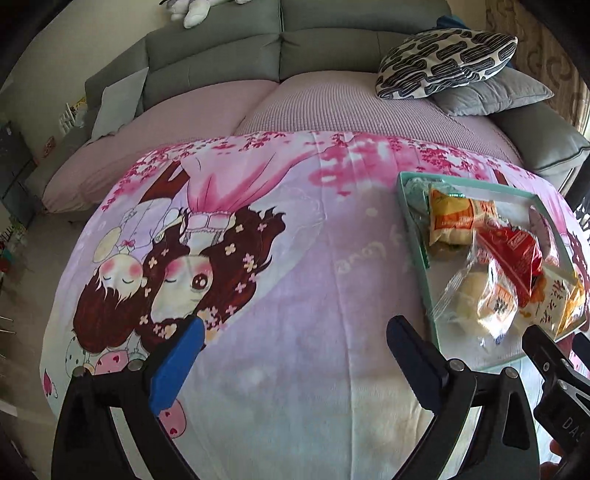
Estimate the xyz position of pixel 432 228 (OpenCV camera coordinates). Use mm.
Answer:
(126, -24, 177)

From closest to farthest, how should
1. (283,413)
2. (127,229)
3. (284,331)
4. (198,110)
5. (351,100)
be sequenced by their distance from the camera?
(283,413)
(284,331)
(127,229)
(351,100)
(198,110)

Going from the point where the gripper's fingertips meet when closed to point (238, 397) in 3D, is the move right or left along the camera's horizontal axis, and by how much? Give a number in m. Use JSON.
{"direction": "left", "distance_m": 0.047}

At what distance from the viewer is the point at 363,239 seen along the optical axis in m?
0.232

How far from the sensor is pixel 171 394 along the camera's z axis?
66 millimetres

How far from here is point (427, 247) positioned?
7.95 inches

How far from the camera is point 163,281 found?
0.235 metres

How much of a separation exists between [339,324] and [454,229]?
13.5 centimetres

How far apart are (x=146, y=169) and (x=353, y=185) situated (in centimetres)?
40.4

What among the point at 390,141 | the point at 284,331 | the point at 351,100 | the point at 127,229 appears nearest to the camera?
the point at 284,331

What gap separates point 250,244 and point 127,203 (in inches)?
10.50

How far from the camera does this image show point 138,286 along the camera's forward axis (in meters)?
0.234

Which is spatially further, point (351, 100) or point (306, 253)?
point (351, 100)

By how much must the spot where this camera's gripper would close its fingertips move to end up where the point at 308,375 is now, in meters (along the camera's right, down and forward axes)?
(0.012, 0.065, 0.037)

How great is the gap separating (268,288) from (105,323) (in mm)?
222

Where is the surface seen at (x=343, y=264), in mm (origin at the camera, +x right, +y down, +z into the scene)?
(49, 10, 219)

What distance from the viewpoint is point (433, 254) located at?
0.202 m

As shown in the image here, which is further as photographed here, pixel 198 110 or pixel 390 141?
pixel 198 110

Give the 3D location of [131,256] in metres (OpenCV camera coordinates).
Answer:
(-0.221, 0.003, 0.251)

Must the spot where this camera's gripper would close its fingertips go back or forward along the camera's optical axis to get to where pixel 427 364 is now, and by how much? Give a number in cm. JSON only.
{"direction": "back", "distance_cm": 6.3}

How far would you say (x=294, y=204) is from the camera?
0.270m

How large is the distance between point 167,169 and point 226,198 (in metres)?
0.180

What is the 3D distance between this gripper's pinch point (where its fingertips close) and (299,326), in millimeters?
69

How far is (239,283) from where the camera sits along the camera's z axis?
0.223 m

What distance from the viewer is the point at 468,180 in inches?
9.14

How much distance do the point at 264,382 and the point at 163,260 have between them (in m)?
0.190

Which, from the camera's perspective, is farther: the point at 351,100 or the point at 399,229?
the point at 351,100
